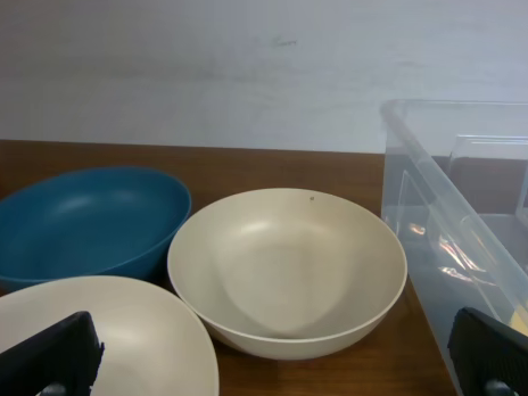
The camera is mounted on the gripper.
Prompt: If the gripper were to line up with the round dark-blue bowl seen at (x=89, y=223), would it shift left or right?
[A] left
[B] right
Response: A

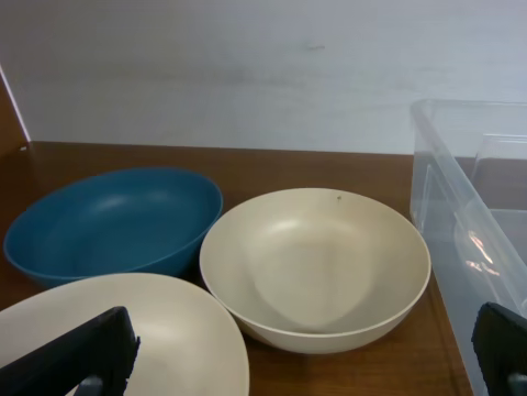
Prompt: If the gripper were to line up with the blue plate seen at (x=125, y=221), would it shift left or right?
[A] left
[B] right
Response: A

